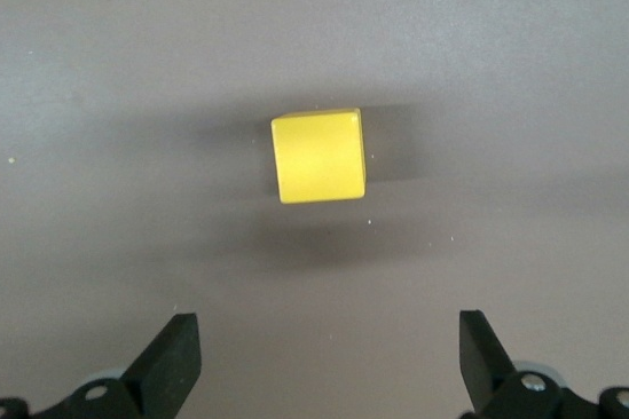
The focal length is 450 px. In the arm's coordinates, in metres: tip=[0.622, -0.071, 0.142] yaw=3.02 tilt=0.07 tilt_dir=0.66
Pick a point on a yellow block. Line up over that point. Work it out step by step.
Yellow block: pixel (319, 145)
Where the gripper would land: (353, 206)
Gap right in the image ~ -0.017 m
Gap up in the image ~ 0.050 m
Image right, in the arm's axes = (cos(yaw), sin(yaw)) = (cos(3.02), sin(3.02)) = (-0.993, 0.121)
Image up, in the arm's axes = (-sin(yaw), cos(yaw)) = (-0.121, -0.993)
Move = gap right * image right + gap up * image up = -0.017 * (-0.993, 0.121) + 0.050 * (-0.121, -0.993) = (0.011, -0.052) m
Target = tip + move = (0.622, -0.071) + (0.011, -0.052) = (0.633, -0.123) m
Distance to move = sqrt(0.011**2 + (-0.052)**2) = 0.053 m
Lined up to begin with (within 0.02 m)? 0.053 >= 0.02, so no
